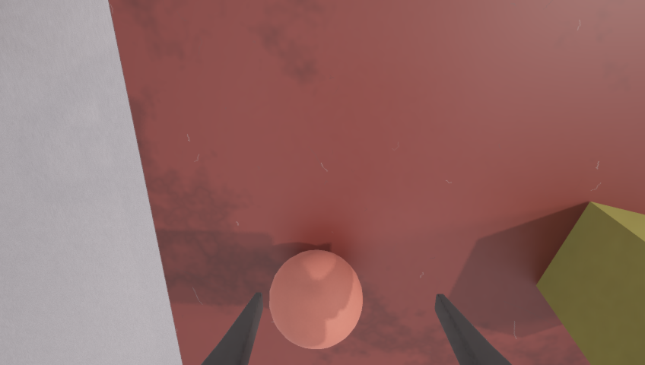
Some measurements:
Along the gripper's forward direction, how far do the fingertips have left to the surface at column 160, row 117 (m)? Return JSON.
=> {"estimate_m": 0.076}
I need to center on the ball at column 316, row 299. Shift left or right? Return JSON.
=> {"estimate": "left"}
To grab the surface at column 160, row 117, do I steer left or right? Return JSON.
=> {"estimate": "left"}
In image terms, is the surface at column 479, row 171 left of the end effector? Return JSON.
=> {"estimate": false}
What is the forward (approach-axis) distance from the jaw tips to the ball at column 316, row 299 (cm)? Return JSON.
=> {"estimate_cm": 2.8}
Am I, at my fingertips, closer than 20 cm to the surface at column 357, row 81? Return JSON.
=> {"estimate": true}
